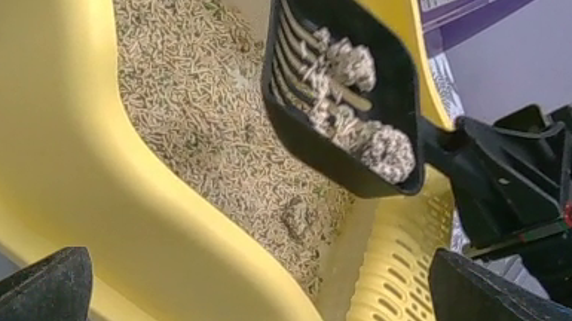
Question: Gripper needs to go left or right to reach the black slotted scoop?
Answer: From the hand's current position, the black slotted scoop is to the right.

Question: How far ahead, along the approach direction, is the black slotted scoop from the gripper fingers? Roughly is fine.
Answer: Along the gripper's pointing direction, the black slotted scoop lies ahead of the fingertips by 17 centimeters.

